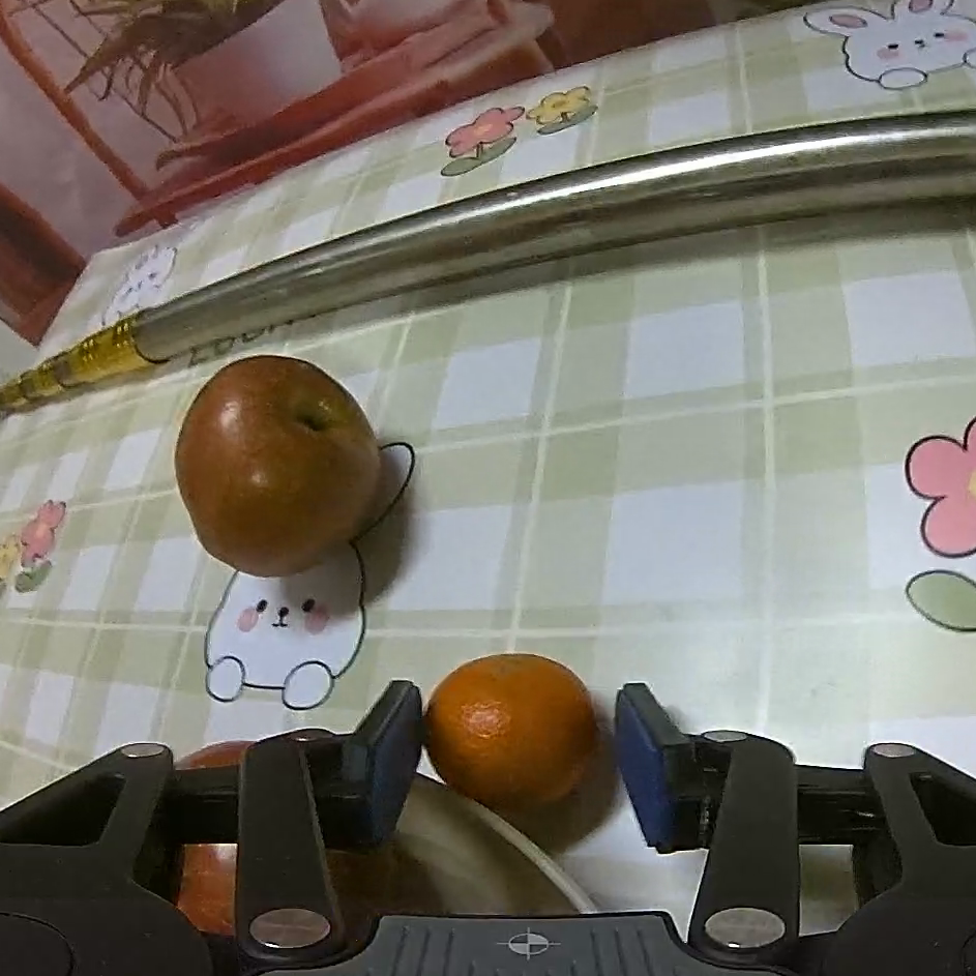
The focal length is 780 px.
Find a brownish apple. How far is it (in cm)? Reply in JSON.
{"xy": [275, 448], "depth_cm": 20.3}
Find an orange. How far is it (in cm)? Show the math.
Location: (511, 725)
Opposite edges: (511, 654), (511, 808)
Size in the image = 808 - 654 = 154 px
Real size ≈ 3.3 cm
Distance = focal length × real size / size in the image = 780 × 3.3 / 154 = 16.7 cm
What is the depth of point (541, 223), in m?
0.242
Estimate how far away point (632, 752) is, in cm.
12.1
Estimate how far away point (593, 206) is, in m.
0.233
